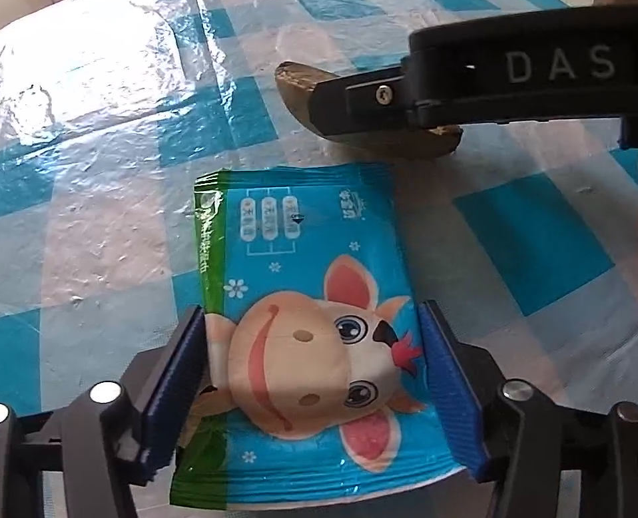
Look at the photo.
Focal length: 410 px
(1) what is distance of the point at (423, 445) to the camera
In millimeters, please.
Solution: ~99 millimeters
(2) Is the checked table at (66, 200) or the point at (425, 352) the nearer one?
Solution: The point at (425, 352)
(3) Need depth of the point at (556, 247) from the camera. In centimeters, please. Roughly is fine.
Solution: ~15 centimeters
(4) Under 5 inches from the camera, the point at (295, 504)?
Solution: Yes
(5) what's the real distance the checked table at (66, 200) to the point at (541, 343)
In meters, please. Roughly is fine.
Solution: ~0.20 meters
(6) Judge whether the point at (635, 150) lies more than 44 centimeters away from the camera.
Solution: No
